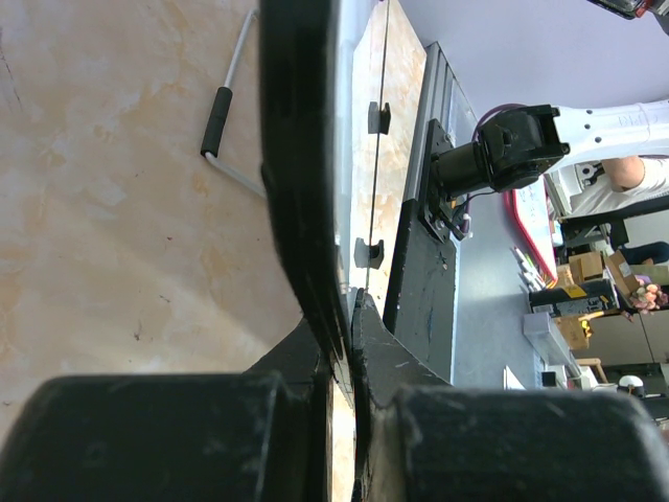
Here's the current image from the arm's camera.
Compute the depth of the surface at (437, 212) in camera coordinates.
Its depth is about 0.498m.
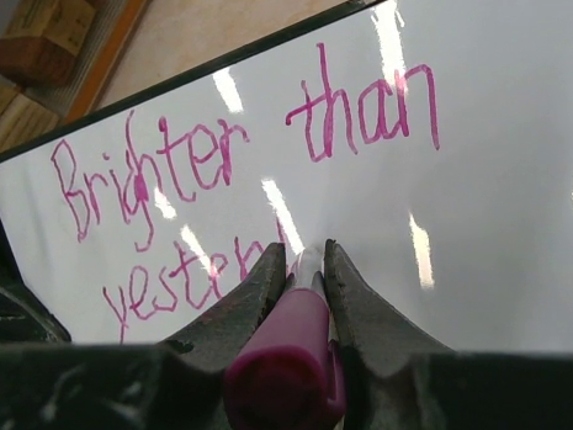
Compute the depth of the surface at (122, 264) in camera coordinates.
Its depth is about 0.286m.
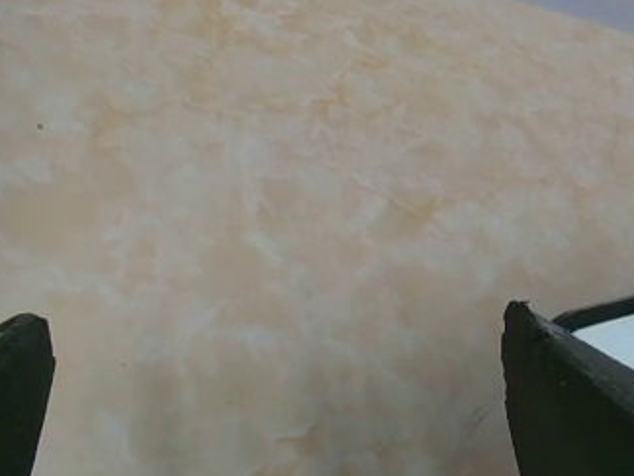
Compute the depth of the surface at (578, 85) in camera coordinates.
Its depth is about 0.670m.
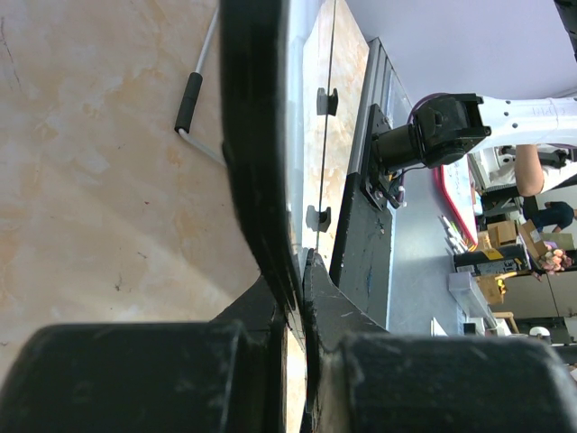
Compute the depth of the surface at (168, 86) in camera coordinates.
Its depth is about 0.248m.
